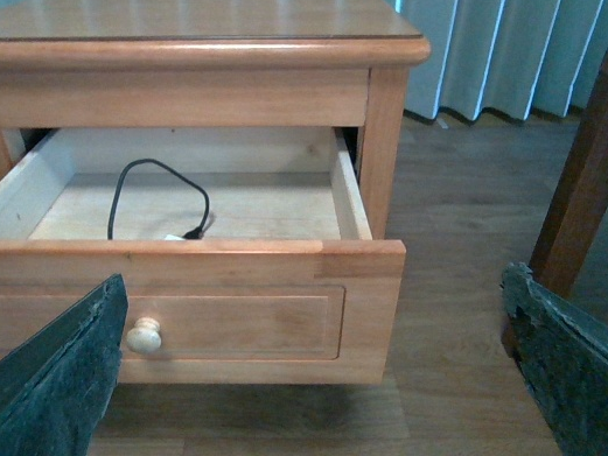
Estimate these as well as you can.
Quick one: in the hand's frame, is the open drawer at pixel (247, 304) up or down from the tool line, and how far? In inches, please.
Move 6.8 inches down.
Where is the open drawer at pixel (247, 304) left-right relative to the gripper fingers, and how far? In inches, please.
Estimate: 1.0 inches to the left.
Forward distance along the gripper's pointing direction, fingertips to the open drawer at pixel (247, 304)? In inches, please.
It's 6.6 inches.
